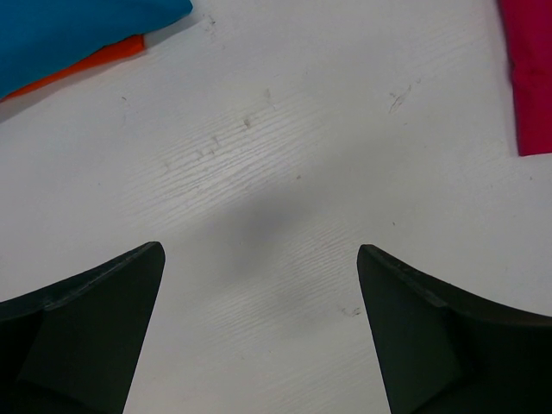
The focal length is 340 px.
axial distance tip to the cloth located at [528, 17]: 8.4 inches
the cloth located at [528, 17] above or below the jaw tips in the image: Above
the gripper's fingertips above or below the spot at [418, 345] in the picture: Above
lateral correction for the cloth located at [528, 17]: Right
